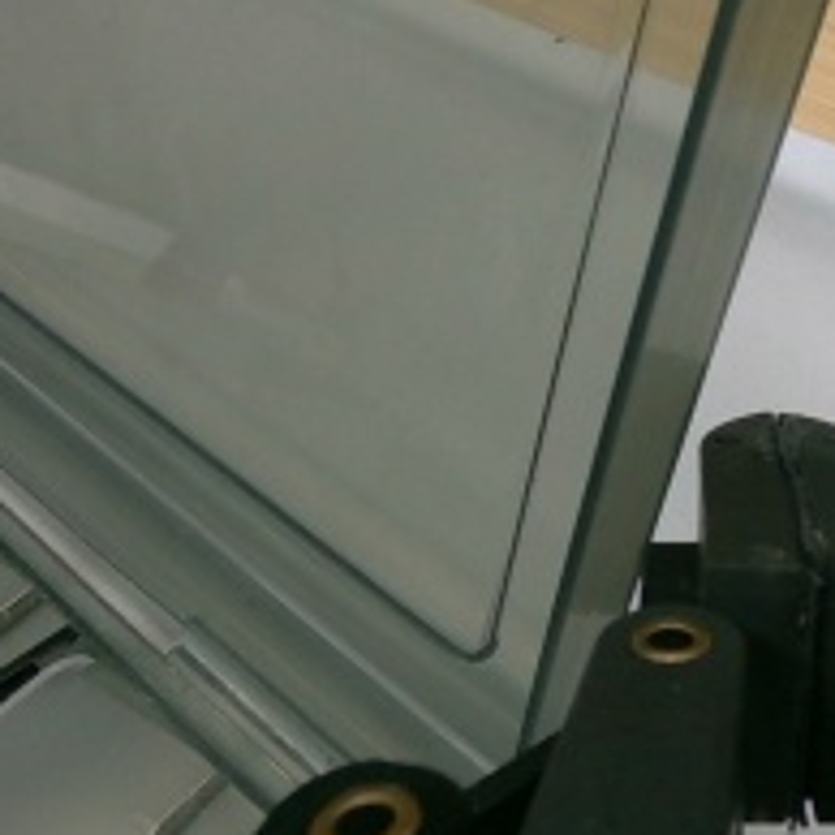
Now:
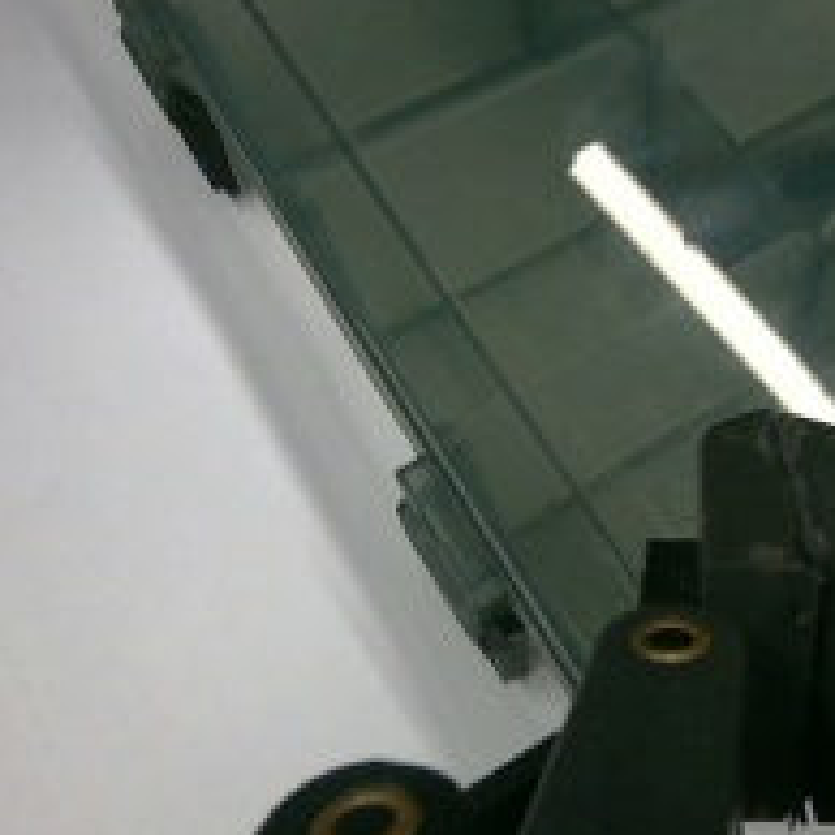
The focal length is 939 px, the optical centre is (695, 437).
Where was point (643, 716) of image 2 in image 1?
on the gripper
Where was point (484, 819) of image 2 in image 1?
on the gripper
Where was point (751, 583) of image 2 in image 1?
on the gripper
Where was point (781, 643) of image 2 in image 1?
on the gripper
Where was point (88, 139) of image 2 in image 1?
out of view
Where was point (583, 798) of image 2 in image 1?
on the gripper
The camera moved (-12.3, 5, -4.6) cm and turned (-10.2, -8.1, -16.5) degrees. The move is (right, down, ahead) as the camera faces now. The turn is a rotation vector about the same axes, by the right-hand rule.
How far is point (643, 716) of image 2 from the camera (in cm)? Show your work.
Match in image 1: it moves with the camera, so can't triangulate
Depth by eye: about 6.3 cm
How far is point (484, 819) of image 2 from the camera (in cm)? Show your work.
Match in image 1: it moves with the camera, so can't triangulate
Depth by eye: about 6.2 cm
